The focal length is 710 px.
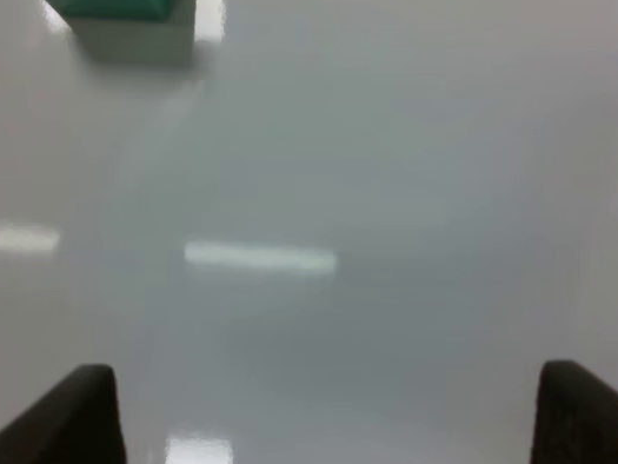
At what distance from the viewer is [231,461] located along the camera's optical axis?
0.308 metres

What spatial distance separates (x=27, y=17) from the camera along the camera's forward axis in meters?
0.286

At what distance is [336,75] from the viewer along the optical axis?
0.974 ft

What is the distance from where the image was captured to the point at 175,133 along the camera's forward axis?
294 mm

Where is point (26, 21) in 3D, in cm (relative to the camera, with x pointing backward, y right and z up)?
(-28.6, -11.2, 8.4)

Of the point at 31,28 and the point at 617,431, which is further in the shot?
the point at 31,28

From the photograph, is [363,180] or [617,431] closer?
[617,431]

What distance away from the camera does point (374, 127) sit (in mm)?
301

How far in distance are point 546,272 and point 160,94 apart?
0.588ft

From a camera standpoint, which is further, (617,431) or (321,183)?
(321,183)

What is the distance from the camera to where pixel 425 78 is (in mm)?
300

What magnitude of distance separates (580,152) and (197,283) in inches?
6.76

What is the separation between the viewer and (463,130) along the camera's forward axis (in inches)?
11.96

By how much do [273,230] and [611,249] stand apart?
0.477ft

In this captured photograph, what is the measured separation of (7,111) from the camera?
0.949ft

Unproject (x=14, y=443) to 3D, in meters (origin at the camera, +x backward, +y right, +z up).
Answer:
(-0.092, -0.037, -0.027)

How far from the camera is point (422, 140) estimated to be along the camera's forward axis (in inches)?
11.92

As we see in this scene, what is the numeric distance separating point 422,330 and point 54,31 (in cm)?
19.5

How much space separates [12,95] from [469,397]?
228 mm

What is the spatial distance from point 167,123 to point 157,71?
0.069ft

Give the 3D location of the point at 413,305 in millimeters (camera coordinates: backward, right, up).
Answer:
(-308, 45, -32)
